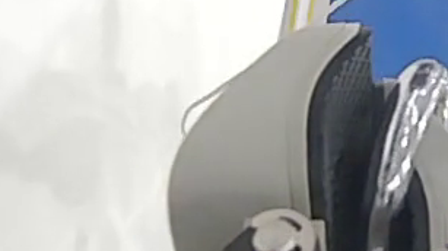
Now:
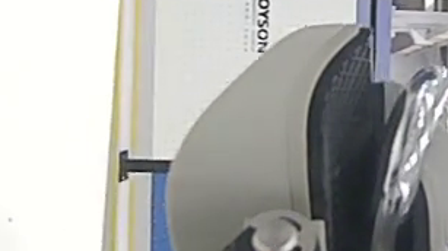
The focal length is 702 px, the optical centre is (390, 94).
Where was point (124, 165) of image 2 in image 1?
out of view
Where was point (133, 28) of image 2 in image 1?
out of view
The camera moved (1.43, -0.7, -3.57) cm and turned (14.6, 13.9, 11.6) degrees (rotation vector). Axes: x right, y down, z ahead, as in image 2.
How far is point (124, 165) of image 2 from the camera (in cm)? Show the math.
Match in image 1: out of view, so can't triangulate
Depth ≈ 310.7 cm
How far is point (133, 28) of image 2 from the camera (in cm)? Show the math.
Match in image 1: out of view, so can't triangulate
Depth ≈ 309.9 cm
